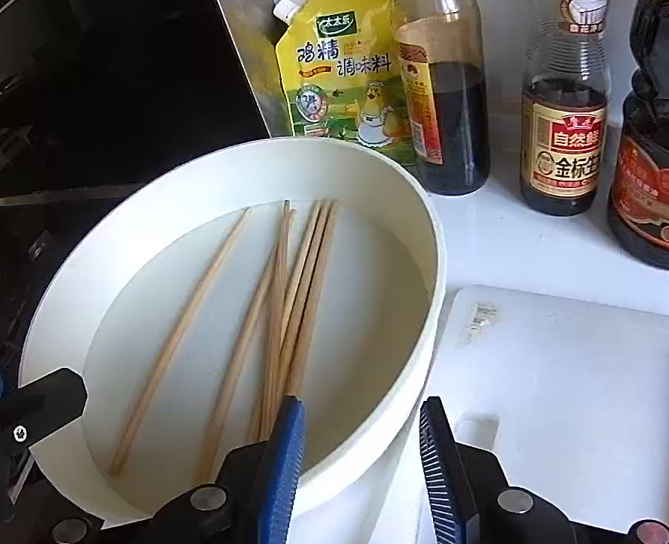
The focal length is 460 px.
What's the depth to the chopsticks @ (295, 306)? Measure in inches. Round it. 12 in.
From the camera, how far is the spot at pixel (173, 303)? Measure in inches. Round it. 13 in.
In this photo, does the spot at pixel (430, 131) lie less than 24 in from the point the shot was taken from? Yes.
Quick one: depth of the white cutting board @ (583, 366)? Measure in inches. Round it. 9 in.
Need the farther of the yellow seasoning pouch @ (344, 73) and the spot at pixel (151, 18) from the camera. The yellow seasoning pouch @ (344, 73).
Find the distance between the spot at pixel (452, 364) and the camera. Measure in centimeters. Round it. 26 cm.
